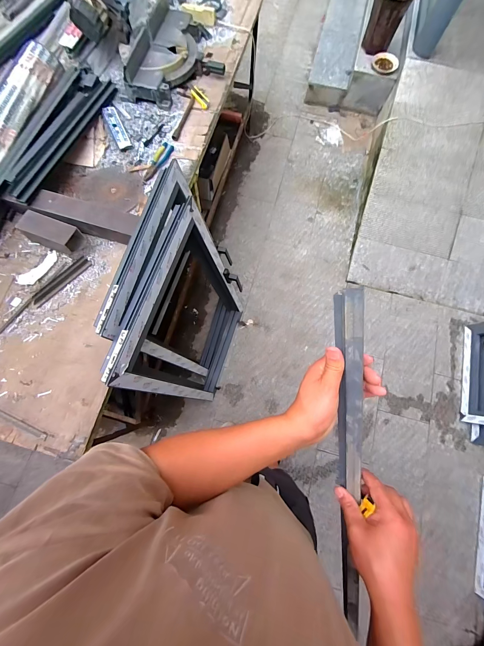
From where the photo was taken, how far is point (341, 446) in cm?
42.8

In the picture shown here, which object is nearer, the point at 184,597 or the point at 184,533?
the point at 184,597

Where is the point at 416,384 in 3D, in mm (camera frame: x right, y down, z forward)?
(1000, 353, 1510)

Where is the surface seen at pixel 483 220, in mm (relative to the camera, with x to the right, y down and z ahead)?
(1511, -643, 1650)

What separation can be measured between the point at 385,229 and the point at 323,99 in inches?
47.50

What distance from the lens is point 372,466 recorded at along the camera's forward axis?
4.635ft

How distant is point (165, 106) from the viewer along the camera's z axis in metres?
1.136

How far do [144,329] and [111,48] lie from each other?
132.9 cm

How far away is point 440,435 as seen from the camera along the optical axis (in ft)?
4.733

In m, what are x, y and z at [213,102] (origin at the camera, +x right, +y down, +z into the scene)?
(-0.123, -0.952, 1.142)

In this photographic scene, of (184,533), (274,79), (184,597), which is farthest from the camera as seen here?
(274,79)

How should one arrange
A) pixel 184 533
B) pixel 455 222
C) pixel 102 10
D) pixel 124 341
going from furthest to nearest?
pixel 455 222 → pixel 102 10 → pixel 124 341 → pixel 184 533

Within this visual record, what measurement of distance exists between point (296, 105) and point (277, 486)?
254.6 cm

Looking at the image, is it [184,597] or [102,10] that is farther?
[102,10]

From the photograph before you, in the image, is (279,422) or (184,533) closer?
(184,533)

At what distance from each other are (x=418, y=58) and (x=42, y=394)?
2.744 meters

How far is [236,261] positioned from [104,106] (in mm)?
944

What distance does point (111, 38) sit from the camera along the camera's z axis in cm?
113.2

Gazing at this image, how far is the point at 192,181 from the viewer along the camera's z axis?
106.8 cm

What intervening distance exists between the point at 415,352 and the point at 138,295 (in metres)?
1.570

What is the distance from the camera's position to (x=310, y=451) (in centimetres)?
142.3

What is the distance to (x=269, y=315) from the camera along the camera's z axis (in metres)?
1.608

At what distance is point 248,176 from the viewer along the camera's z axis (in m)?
1.853
